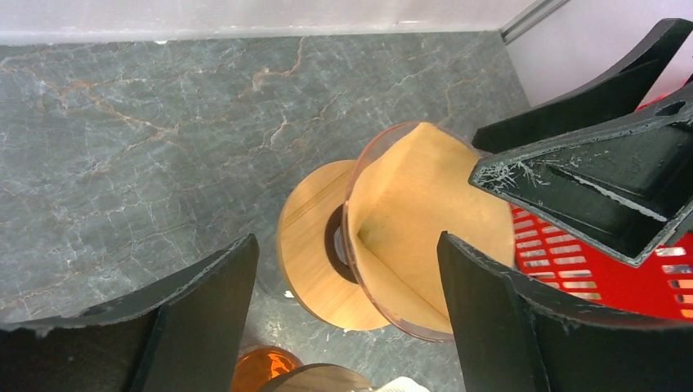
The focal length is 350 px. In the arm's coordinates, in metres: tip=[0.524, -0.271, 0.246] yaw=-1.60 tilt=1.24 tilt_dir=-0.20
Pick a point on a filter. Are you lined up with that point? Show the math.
Filter: pixel (426, 212)
Where the gripper would land if lowered vertically: (288, 264)
Error right in the image ≈ 0.070 m
Error up in the image ≈ 0.030 m
Image right, in the arm's axes = (cos(yaw), sin(yaw)) = (cos(-1.60), sin(-1.60)) = (-0.029, -1.000)
Image up, in the arm's axes = (-sin(yaw), cos(yaw)) = (1.000, -0.029)
Move = error right × image right + error up × image up = 0.070 × (-0.029, -1.000) + 0.030 × (1.000, -0.029) = (0.028, -0.071) m
Target = tip + move = (0.524, -0.271) + (0.028, -0.071) = (0.552, -0.342) m
Distance to move = √(0.028² + (-0.071)²) = 0.076 m
Lined up (within 0.02 m)? 0.076 ≥ 0.02, so no
